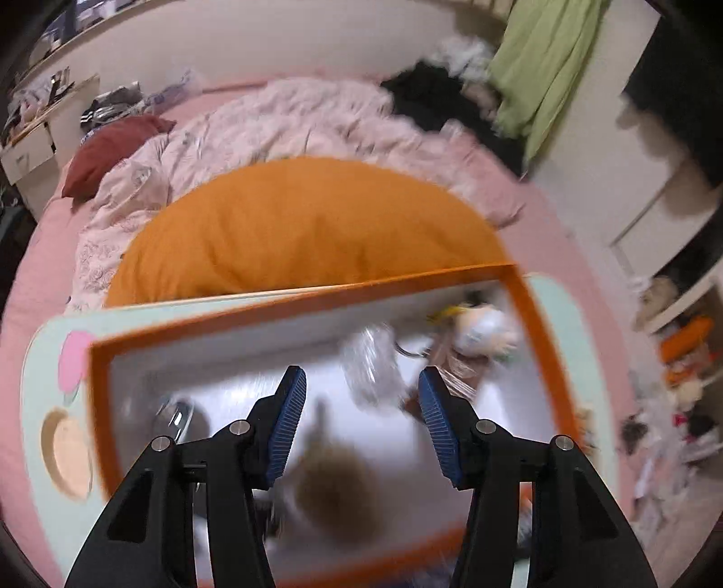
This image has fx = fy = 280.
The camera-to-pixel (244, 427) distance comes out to 7.4 cm.
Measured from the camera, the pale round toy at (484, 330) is 15.1 cm away.
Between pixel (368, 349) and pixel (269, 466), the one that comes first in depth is pixel (269, 466).
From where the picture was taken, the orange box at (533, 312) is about 14.4 cm away.
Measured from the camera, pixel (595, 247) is 69.2 cm away.
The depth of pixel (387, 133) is 55.8 cm.
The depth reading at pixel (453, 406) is 8.7 cm.
